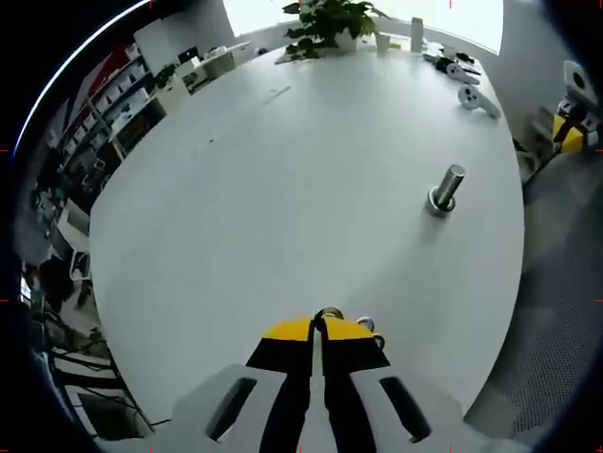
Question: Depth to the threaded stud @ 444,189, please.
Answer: 7.0 inches

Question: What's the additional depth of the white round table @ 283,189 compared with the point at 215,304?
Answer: 2.3 inches

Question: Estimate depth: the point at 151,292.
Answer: 8.8 inches

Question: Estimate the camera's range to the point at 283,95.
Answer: 16.3 inches

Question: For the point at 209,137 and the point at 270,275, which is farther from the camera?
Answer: the point at 209,137

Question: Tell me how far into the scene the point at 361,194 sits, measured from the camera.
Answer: 9.5 inches

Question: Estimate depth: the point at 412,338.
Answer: 6.2 inches

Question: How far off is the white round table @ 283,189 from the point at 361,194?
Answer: 4.1 inches

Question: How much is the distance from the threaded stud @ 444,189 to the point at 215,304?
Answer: 11.4 inches

